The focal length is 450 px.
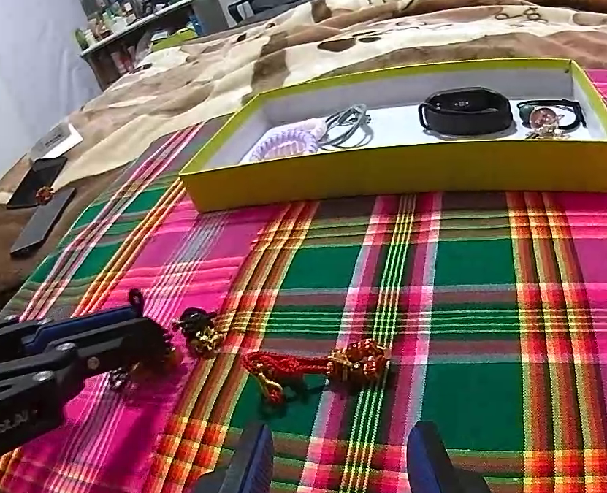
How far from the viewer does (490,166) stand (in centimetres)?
22.8

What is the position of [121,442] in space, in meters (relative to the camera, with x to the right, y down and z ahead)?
(-0.086, 0.086, 0.181)

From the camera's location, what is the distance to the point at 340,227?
0.254 m

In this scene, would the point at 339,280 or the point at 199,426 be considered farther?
the point at 339,280

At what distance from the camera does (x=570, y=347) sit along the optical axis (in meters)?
0.147

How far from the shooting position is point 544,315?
0.162 meters

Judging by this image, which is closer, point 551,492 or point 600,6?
point 551,492

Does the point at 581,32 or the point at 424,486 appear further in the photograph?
the point at 581,32

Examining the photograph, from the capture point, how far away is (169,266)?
0.927ft

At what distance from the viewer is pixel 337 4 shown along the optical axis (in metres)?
1.193

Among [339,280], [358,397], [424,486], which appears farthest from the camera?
[339,280]

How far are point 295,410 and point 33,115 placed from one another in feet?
7.323

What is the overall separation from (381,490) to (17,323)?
0.623 ft

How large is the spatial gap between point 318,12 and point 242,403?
1252 mm

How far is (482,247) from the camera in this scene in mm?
204

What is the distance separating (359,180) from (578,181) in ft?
0.416

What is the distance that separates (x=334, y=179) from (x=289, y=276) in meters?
0.072

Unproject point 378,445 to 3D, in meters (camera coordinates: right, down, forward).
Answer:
(0.026, 0.069, 0.143)

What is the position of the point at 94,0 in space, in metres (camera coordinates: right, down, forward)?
(-1.286, -1.566, 2.260)

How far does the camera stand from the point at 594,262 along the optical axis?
0.571ft

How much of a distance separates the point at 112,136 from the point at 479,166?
2.439ft

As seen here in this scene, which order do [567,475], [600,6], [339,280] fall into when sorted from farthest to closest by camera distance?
[600,6] > [339,280] > [567,475]

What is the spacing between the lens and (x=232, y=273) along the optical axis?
25.3cm
